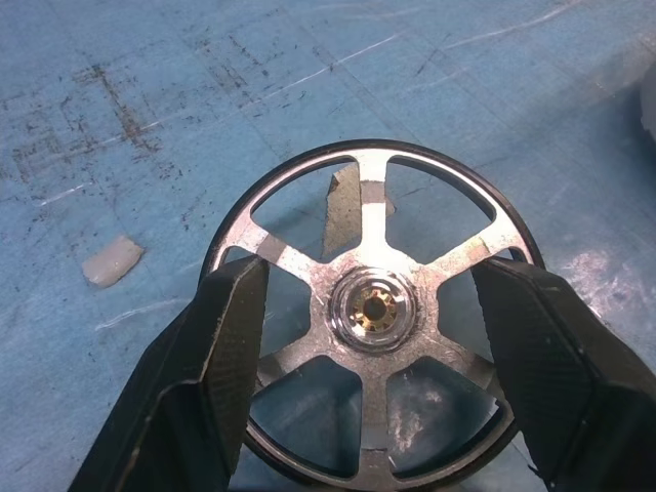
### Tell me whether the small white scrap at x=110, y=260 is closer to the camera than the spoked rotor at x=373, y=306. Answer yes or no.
no

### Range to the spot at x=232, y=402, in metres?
0.071 metres

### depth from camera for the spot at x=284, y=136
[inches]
5.9 inches

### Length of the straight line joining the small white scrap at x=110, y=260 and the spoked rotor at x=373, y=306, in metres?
0.086 metres

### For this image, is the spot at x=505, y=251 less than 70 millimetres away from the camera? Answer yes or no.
no

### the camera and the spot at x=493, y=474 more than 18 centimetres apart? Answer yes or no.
no

